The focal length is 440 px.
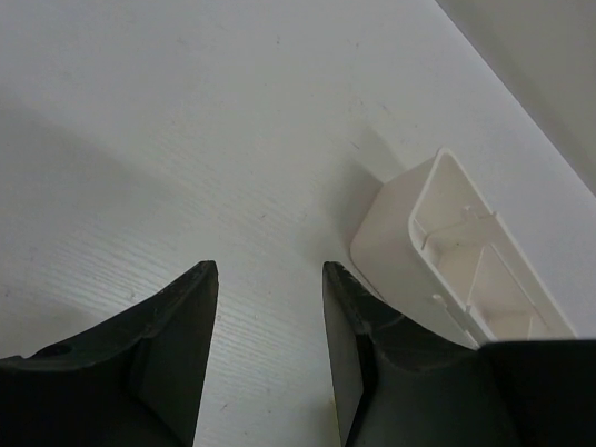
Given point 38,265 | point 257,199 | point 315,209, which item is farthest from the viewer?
point 315,209

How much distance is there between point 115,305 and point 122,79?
11.8 centimetres

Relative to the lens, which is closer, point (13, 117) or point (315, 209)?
point (13, 117)

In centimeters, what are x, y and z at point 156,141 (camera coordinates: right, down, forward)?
(-7.7, -4.4, 23.4)

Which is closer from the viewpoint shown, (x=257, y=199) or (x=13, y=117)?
(x=13, y=117)

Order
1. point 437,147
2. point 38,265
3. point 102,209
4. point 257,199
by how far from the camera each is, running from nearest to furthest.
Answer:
point 38,265, point 102,209, point 257,199, point 437,147

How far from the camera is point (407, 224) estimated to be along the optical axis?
0.261 metres

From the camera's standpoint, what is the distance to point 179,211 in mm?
232

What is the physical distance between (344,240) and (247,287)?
0.294ft

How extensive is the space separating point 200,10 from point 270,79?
0.203 ft

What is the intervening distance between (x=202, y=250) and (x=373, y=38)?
274mm

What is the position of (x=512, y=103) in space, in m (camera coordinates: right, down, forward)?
(0.287, -0.160, 0.583)

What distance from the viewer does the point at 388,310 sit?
0.099 metres

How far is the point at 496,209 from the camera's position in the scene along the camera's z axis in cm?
47.8

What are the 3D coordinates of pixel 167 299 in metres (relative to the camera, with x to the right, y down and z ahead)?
(-0.032, 0.018, 0.105)

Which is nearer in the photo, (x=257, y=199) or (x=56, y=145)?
(x=56, y=145)

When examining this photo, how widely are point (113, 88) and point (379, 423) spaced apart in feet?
0.708

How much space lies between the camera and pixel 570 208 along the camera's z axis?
63.8 centimetres

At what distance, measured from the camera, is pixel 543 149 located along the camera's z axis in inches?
24.45

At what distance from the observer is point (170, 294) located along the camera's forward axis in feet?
0.360

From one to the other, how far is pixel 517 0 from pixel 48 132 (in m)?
0.536

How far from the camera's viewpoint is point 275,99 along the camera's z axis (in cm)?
29.9

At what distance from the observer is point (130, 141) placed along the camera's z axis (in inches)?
8.82
